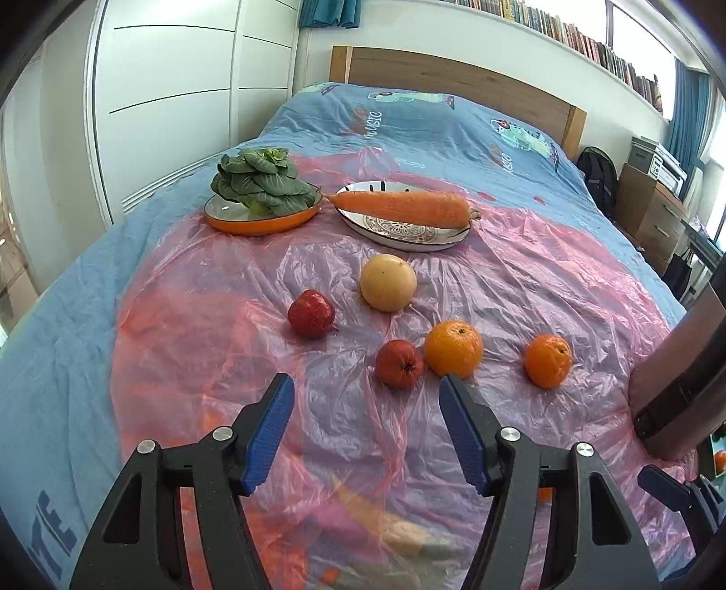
1. Tell me the x, y and z of the small red apple as seen from the camera, in cm, with x right, y down, z forward.
(2.2, 3.6, 17.5)
